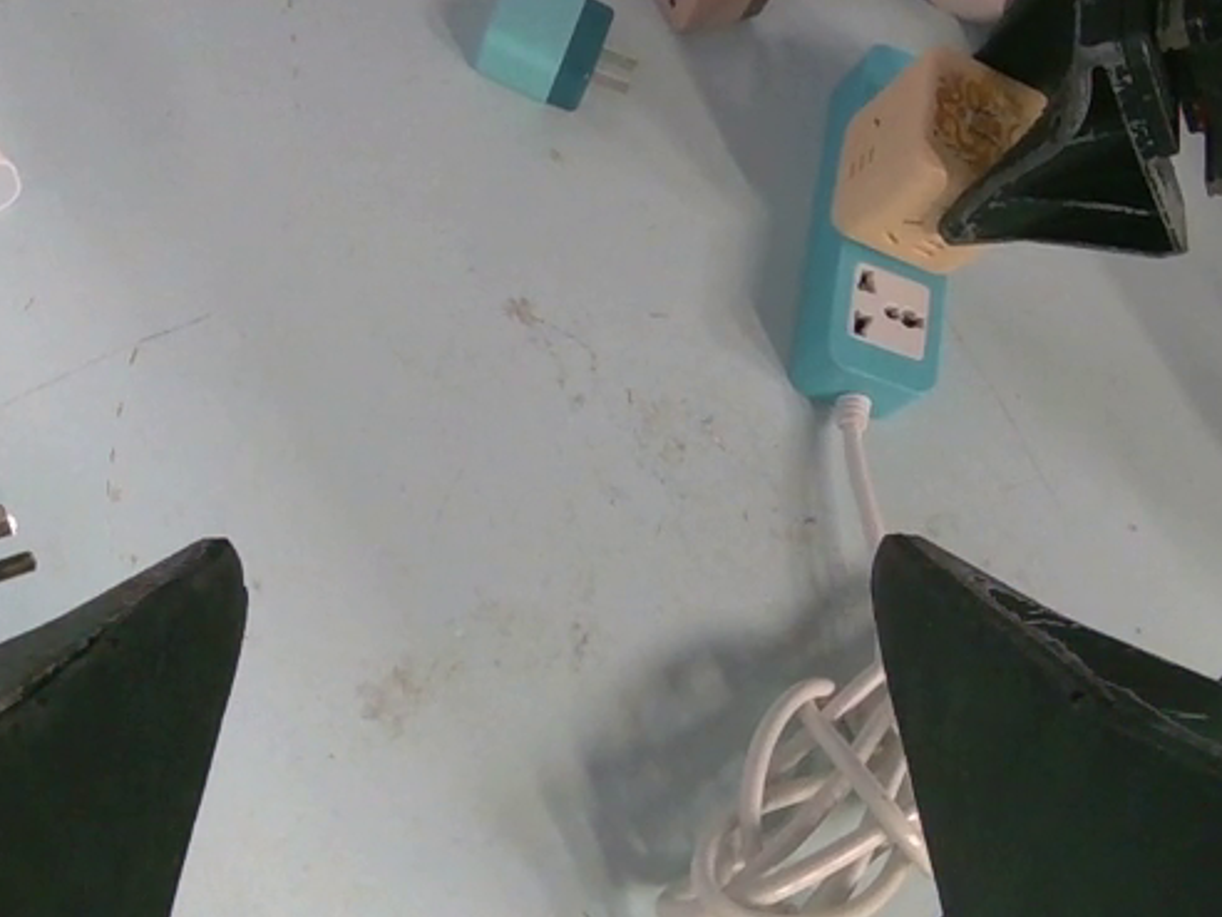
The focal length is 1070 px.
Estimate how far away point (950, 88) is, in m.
0.380
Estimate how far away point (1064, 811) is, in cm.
9.2
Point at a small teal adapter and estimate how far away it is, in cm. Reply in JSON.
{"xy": [547, 58], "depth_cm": 41.2}
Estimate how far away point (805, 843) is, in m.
0.344
